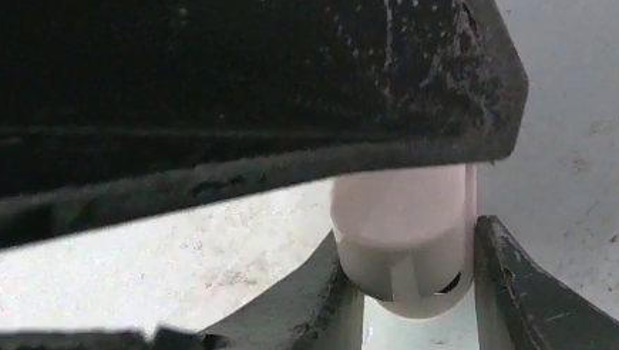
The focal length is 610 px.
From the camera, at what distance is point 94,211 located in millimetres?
51

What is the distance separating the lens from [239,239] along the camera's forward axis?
163 mm

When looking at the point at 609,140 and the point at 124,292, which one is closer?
the point at 609,140

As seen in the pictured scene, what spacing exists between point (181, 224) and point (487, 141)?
10.4cm

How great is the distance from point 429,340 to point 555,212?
4.5 cm

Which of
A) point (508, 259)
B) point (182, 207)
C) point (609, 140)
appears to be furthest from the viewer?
point (609, 140)

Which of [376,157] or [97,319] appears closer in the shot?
[376,157]

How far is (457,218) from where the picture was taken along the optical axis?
9.2cm

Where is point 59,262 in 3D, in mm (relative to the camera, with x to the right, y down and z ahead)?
(-64, 23, 175)

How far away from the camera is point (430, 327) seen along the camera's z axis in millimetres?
150

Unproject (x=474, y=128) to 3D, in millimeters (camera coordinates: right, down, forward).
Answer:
(22, -6, 80)

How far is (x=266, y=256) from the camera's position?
6.35 inches

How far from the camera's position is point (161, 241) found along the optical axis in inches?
6.64

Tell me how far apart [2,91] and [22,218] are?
1.0cm

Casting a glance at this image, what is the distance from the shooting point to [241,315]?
9.3 centimetres

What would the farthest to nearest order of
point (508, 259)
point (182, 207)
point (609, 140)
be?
point (609, 140), point (508, 259), point (182, 207)

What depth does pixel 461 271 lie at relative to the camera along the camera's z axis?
11.5 cm

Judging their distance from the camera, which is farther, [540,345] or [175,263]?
[175,263]

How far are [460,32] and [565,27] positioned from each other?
0.088 m

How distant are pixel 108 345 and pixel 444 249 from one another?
66mm

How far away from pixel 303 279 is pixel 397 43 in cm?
4.9

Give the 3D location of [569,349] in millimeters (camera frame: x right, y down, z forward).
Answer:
(30, 21, 68)

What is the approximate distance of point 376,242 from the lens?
92 millimetres
